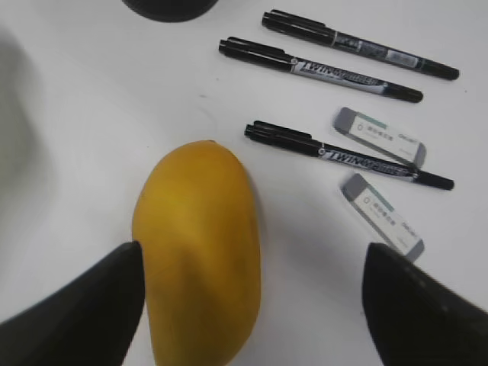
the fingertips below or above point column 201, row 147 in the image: below
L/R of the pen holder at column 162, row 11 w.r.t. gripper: left
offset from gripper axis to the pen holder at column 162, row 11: left by 5.4 cm / up by 8.0 cm
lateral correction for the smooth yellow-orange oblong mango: left
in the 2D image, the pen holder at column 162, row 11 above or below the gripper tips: above
